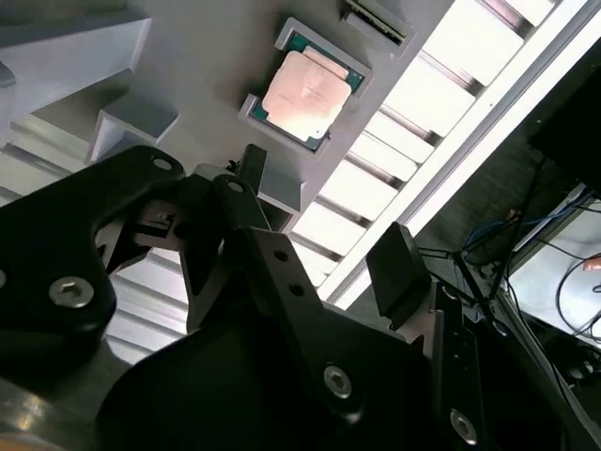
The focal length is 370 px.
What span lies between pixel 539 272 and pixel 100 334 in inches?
56.19

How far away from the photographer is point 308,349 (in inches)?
2.61

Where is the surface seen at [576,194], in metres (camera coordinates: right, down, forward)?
(0.701, -0.075, 0.931)

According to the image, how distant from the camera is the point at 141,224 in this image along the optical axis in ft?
0.318

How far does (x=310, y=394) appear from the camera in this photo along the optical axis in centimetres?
6.0

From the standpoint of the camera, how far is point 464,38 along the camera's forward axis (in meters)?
0.220

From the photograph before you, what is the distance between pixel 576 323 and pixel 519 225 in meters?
0.590

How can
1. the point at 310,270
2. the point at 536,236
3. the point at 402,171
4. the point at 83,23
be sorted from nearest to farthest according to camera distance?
the point at 83,23
the point at 402,171
the point at 310,270
the point at 536,236

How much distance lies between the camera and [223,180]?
0.112m

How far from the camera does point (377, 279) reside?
0.139 m

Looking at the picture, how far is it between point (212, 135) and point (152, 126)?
0.042 metres

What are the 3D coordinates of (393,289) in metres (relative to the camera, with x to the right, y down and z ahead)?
(0.033, 0.023, 0.127)

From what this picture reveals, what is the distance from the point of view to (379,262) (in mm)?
143

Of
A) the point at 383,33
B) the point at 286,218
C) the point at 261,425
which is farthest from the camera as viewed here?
the point at 286,218

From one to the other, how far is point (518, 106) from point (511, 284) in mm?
1192

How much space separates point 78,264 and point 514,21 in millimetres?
255

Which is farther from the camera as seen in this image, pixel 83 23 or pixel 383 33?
pixel 383 33

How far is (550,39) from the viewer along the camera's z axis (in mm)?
220

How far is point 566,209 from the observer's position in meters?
0.949

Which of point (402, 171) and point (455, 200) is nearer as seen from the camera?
point (402, 171)

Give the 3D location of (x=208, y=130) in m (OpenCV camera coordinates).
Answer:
(-0.059, -0.062, 0.246)

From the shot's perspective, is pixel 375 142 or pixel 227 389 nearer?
pixel 227 389

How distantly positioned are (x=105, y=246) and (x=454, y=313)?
0.091 meters
